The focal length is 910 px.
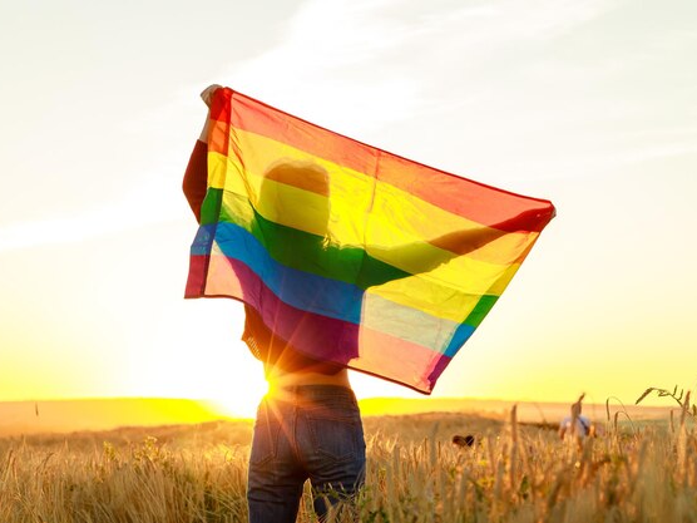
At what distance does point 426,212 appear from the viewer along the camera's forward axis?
21.0ft

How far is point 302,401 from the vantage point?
181 inches

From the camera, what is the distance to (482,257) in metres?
6.37

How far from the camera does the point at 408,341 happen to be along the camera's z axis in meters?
6.12

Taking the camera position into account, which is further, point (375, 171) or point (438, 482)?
point (375, 171)

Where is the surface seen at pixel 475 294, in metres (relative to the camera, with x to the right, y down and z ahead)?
(0.88, 0.23, 6.33)

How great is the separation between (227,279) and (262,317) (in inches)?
15.4

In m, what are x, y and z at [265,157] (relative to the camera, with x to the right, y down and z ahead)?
(-0.56, -0.69, 6.07)

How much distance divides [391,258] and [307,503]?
5.90ft

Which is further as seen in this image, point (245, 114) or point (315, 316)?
point (245, 114)

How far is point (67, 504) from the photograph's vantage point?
778 cm

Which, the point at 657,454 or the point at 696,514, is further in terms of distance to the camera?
the point at 657,454

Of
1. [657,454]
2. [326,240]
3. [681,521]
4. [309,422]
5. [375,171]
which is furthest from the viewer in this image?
[375,171]

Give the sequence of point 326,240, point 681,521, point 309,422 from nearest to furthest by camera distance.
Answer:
point 681,521, point 309,422, point 326,240

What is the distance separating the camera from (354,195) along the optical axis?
6.24m

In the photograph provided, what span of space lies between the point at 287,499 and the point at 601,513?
7.75ft

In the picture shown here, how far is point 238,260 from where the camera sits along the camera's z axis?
560 cm

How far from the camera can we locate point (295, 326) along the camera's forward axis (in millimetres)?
5020

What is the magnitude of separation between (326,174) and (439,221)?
63.0 inches

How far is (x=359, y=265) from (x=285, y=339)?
0.95m

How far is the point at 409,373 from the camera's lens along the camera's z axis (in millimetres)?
6050

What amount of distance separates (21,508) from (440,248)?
13.6ft

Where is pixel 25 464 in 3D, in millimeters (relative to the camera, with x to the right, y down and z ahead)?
(-3106, 1954, 8727)
